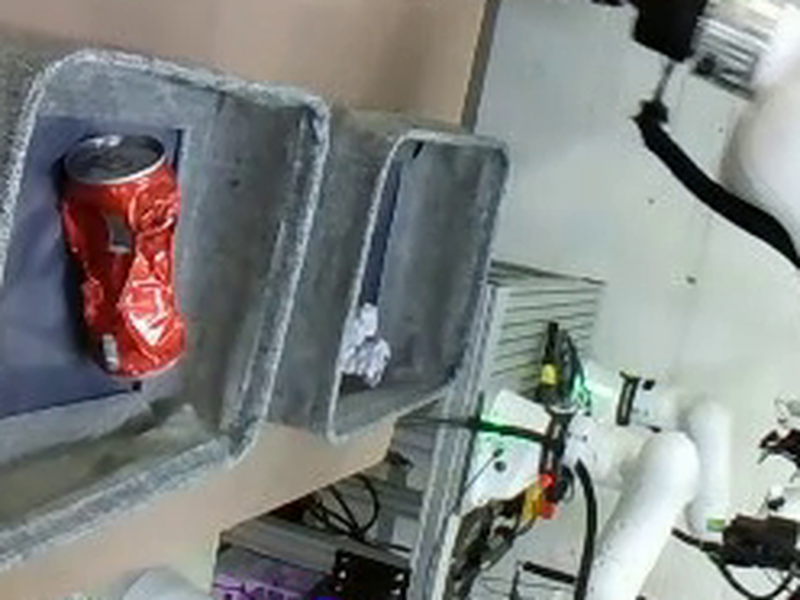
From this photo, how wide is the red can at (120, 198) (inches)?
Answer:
The red can at (120, 198) is approximately 1.9 in in width.
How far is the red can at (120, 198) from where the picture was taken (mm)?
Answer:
The red can at (120, 198) sits 554 mm from the camera.
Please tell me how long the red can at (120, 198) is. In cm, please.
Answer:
At its longest, the red can at (120, 198) measures roughly 12.6 cm.
